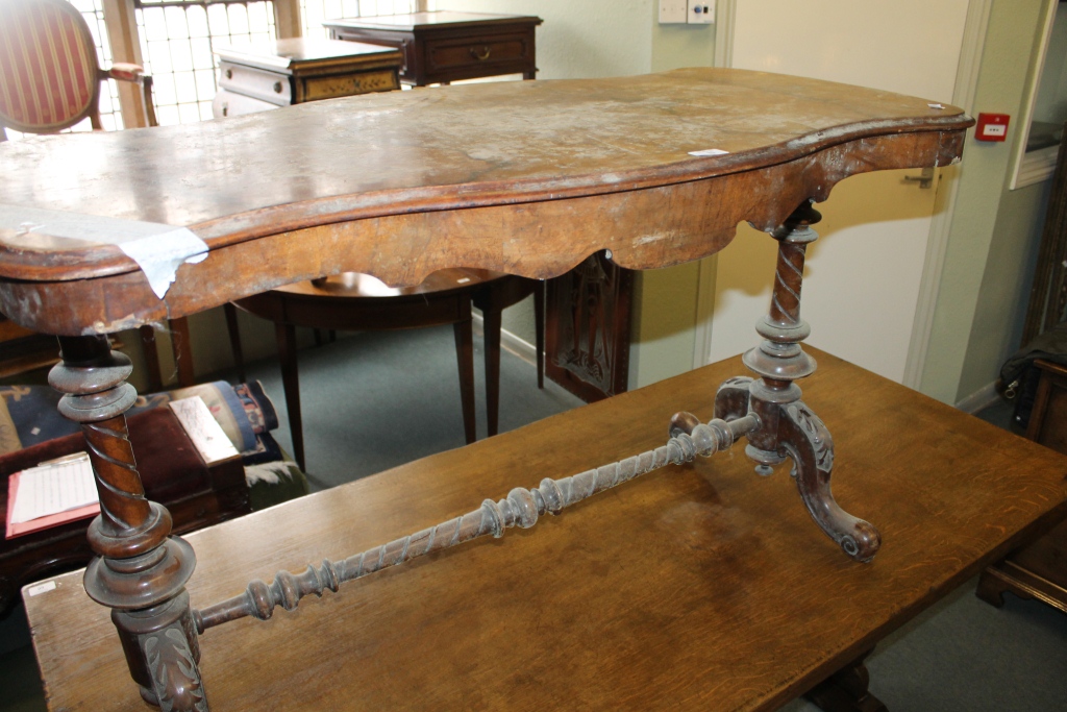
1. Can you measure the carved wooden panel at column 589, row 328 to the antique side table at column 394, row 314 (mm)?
900 millimetres
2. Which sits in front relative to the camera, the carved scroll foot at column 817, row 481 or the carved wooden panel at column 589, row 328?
the carved scroll foot
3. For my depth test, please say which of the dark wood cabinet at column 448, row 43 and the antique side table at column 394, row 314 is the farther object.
the dark wood cabinet
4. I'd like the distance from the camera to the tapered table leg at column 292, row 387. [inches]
134.5 inches
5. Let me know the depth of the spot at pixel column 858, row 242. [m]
3.391 metres
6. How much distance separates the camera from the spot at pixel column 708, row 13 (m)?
3.333 metres
